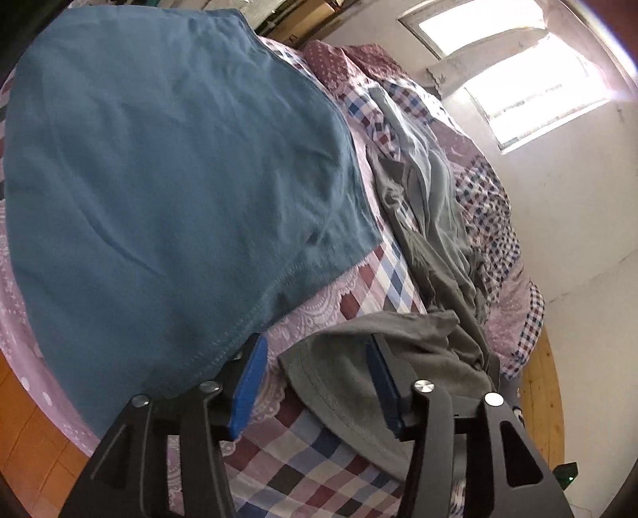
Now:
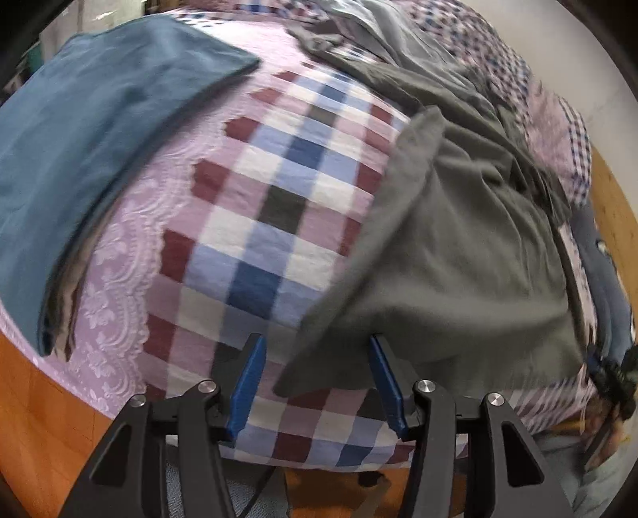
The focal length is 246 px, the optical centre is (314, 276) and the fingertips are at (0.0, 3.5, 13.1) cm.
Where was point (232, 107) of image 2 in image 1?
[348, 279]
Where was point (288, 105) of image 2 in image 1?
[375, 291]
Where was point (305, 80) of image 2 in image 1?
[386, 260]
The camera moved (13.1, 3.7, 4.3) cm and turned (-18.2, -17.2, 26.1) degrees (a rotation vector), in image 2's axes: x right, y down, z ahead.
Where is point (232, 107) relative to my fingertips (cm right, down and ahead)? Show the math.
Match in image 1: (348, 279)
Lens distortion: too large to triangulate
Estimated depth ~ 14.1 cm
Right of the camera ~ -6.0 cm
Down from the camera ~ -12.3 cm
From the fingertips = (right, down, depth) - fingertips = (-6.0, -12.3, 14.1) - (0.0, 3.5, 13.1) = (-6.0, -15.8, 1.0) cm
Between the fingers? no
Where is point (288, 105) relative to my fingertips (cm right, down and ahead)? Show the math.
Match in image 1: (375, 291)
Lens distortion: significant, but it mostly cancels in the depth
Without the rotation = (375, 291) rotated by (18.2, 17.2, -26.1) degrees = (447, 157)
Disparity in x = 447 - 288 = 159 px
Pixels from centre = 447 - 314 = 133 px
Depth = (focal length * move right - pixels from centre * move ahead) / disparity = (246 * 13.1 - 133 * 4.3) / 159 = (3222.6 - 571.9) / 159 = 2650.7 / 159 = 16.7 cm
Right of the camera ~ -2.1 cm
Down from the camera ~ -14.2 cm
From the fingertips = (right, down, depth) - fingertips = (-2.1, -14.2, 16.7) - (0.0, 3.5, 13.1) = (-2.1, -17.7, 3.6) cm
Between the fingers? no
